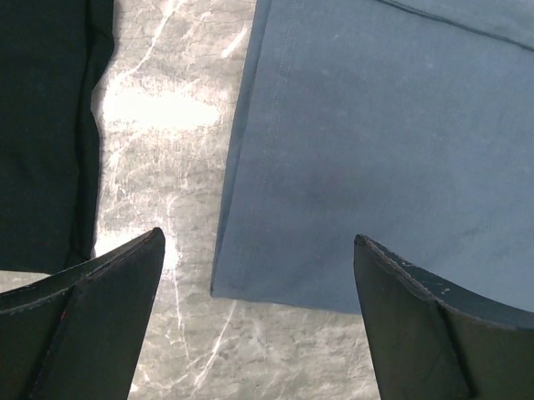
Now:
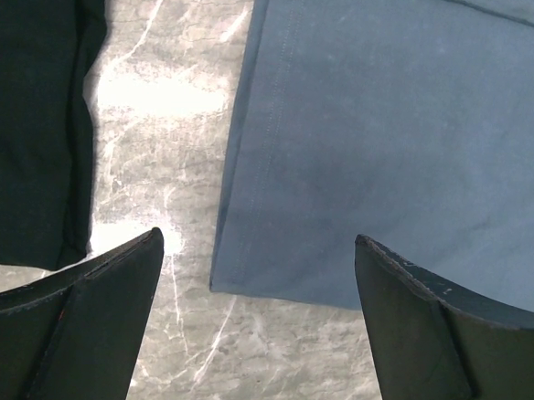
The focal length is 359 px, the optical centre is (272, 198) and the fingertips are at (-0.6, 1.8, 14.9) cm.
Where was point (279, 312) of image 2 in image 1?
[277, 317]
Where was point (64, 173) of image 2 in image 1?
[72, 182]
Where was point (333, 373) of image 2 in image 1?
[330, 378]
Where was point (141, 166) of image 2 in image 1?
[145, 175]
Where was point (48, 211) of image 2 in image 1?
[57, 218]
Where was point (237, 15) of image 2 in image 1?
[237, 33]
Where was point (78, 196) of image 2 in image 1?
[84, 204]
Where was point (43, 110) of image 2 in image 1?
[53, 122]
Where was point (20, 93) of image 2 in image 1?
[32, 106]
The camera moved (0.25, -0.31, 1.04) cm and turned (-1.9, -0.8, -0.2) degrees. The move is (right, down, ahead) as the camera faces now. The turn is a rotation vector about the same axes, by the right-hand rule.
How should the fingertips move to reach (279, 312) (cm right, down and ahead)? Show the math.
In image 1: (277, 317)
Lens distortion: small
With the camera's turn undone = (277, 317) rotated by (1.9, 0.8, 0.2) degrees = (282, 304)
Disparity in y = 304 - 312 = -8 px, too small to triangulate
Estimated depth ≈ 26.9 cm
Right of the camera = (x - centre x) × depth / focal length = (279 - 272) × 26.9 / 359 = 0.5 cm
Down from the camera = (y - centre y) × depth / focal length = (312 - 198) × 26.9 / 359 = 8.5 cm
Offset = (right, down, depth) - fingertips = (0.5, 8.5, 26.9) - (-0.6, 1.8, 14.9) = (1.1, 6.7, 12.0) cm
Is that point where the fingertips would close? no
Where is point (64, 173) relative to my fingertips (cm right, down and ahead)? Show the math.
In image 1: (72, 182)
Lens distortion: small
With the camera's turn undone = (72, 182) rotated by (1.9, 0.8, 0.2) degrees = (78, 170)
Disparity in x = 78 - 64 = 14 px
Pixels from centre = 78 - 272 = -194 px
Depth = (focal length × move right - pixels from centre × move ahead) / disparity = (359 × 0.25 - (-194) × 1.04) / 14 = (89.75 - (-201.76)) / 14 = 291.51 / 14 = 20.8 cm
Right of the camera = (x - centre x) × depth / focal length = (64 - 272) × 20.8 / 359 = -12.1 cm
Down from the camera = (y - centre y) × depth / focal length = (173 - 198) × 20.8 / 359 = -1.4 cm
Offset = (right, down, depth) - fingertips = (-12.1, -1.4, 20.8) - (-0.6, 1.8, 14.9) = (-11.5, -3.2, 5.9) cm
Is that point where the fingertips would close? no
